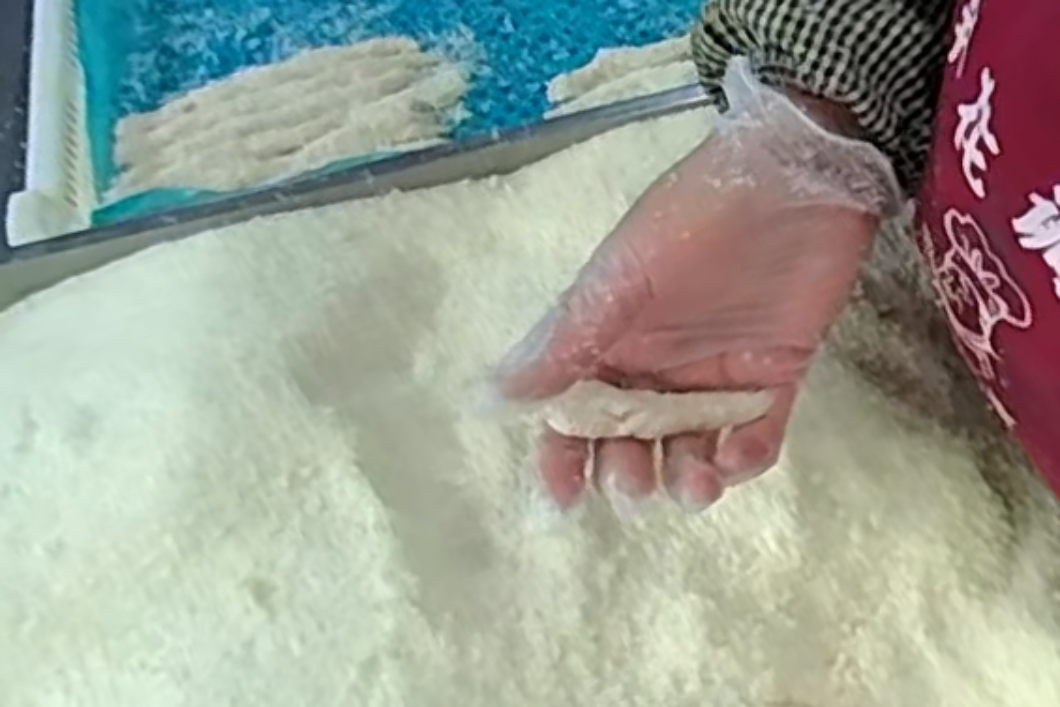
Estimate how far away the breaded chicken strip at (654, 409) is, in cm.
37.2
